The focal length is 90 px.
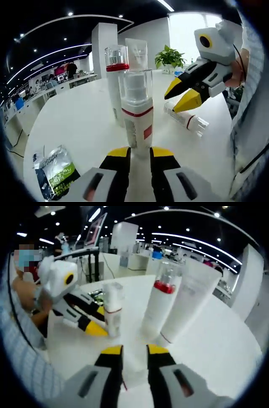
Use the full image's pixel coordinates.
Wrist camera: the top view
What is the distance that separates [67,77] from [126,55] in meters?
3.371

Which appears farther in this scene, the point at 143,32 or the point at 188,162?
the point at 143,32

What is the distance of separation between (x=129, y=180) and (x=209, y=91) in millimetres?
171

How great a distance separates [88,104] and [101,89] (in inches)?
7.84

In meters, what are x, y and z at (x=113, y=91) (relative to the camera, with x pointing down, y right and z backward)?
(-0.028, -0.047, -0.163)

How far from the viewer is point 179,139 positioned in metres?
0.148

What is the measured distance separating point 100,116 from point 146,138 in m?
0.176

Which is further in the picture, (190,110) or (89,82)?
(89,82)

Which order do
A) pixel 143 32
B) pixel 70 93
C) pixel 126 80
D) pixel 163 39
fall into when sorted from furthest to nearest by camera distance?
pixel 143 32, pixel 163 39, pixel 70 93, pixel 126 80

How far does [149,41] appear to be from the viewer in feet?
7.264

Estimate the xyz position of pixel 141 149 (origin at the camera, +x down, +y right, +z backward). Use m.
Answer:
(0.058, 0.004, -0.110)

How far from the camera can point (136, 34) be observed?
7.752 ft

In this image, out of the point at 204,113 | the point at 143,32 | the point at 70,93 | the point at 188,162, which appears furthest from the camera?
the point at 143,32

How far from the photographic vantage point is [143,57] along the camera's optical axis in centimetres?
17.9

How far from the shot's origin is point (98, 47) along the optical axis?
6.215ft

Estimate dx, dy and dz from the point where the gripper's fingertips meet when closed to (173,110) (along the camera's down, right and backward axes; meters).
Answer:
(-0.044, 0.058, -0.008)

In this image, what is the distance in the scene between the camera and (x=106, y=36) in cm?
187.8

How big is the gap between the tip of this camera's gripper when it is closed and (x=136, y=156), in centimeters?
2.9

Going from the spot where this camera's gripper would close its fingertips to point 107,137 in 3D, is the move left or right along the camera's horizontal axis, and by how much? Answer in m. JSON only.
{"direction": "left", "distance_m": 0.060}

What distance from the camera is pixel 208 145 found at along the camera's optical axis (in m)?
0.119

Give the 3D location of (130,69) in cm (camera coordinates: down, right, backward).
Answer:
(-7.7, -1.5, -17.3)

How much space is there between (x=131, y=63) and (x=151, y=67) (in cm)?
263.1

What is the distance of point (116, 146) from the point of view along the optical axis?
5.72 inches

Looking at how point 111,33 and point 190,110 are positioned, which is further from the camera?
point 111,33

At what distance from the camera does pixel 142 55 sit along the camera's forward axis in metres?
0.177

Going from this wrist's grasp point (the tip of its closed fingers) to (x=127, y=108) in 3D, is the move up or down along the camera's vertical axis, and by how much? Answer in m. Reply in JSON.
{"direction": "up", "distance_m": 0.048}

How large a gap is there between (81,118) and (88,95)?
229mm
